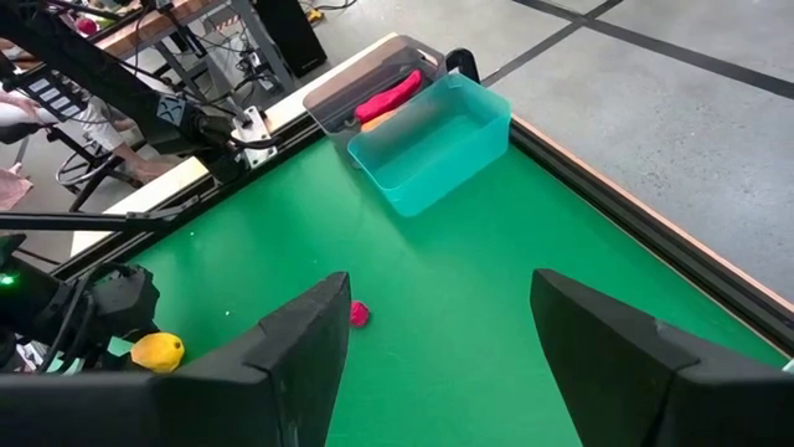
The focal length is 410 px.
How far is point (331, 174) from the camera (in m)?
0.628
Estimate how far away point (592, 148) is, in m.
1.598
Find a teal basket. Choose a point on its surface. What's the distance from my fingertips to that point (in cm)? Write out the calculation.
Where the fingertips would meet: pixel (433, 290), depth ≈ 10.9 cm
Teal basket: pixel (442, 138), depth ≈ 58.5 cm
Ahead = object depth - fingertip depth = 58.5 - 10.9 = 47.6 cm
Right of the fingertips ≈ 5.9 cm
Down from the fingertips ≈ -13.9 cm
Straight-line distance = √(ahead² + right² + down²) = √(47.6² + 5.9² + (-13.9)²) = 49.9 cm
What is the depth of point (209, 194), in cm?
68.8
